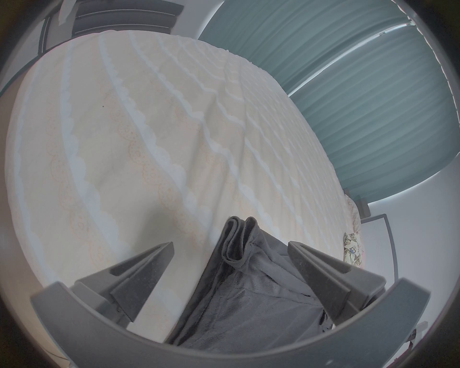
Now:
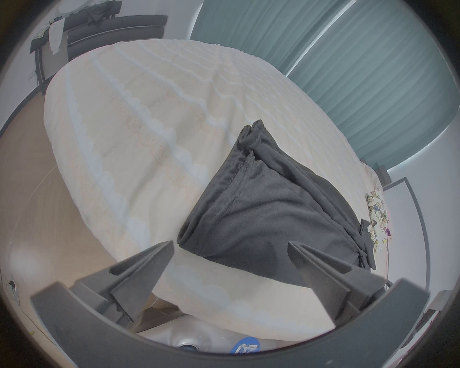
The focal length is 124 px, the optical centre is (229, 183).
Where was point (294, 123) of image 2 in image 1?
[291, 175]
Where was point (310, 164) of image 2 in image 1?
[298, 233]
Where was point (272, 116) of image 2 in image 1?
[270, 172]
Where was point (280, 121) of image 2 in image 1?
[278, 178]
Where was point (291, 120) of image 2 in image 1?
[290, 171]
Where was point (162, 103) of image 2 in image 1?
[119, 175]
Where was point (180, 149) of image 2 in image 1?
hidden
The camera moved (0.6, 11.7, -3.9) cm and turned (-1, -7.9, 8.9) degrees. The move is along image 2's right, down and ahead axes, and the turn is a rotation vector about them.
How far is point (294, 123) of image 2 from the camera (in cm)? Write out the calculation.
Match in image 1: (291, 175)
Lens distortion: too large to triangulate
Estimated depth: about 30.7 cm
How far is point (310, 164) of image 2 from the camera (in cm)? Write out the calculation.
Match in image 1: (298, 233)
Lens distortion: too large to triangulate
Estimated depth: about 24.7 cm
